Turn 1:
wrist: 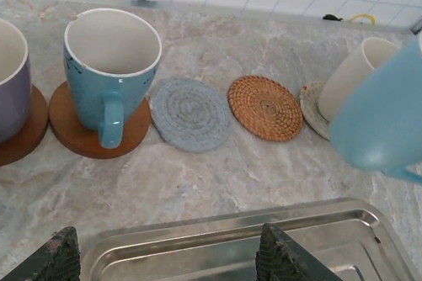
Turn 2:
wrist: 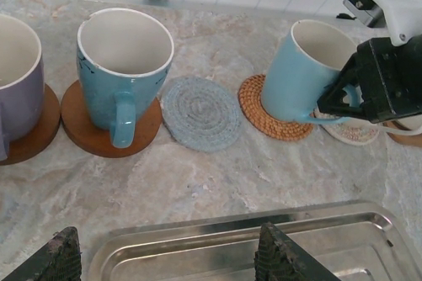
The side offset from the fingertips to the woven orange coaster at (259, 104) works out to 121 mm to the right.
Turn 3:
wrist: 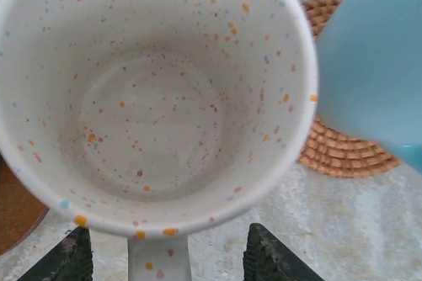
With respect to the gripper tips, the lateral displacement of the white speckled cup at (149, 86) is 9 mm to the left.
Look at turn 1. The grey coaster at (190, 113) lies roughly 307 mm from the fingertips.
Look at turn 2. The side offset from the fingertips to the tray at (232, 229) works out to 65 mm to the right.
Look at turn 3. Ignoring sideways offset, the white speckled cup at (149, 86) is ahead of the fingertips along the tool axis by 87 mm.
